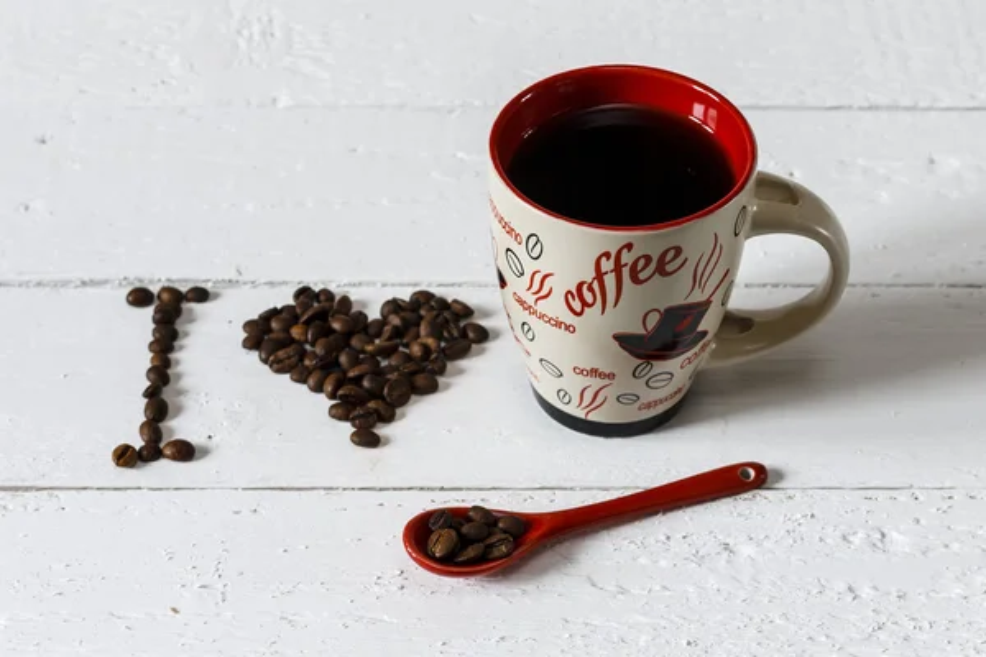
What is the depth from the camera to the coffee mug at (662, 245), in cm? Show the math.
Edge pixels: (639, 65), (639, 434)
Real span across the view ≈ 12.4 cm
Apparent span = 434 - 65 = 369 px
Focal length ≈ 2330 px
Distance from the camera = focal length * real span / apparent span = 2330 * 12.4 / 369 = 78.3 cm
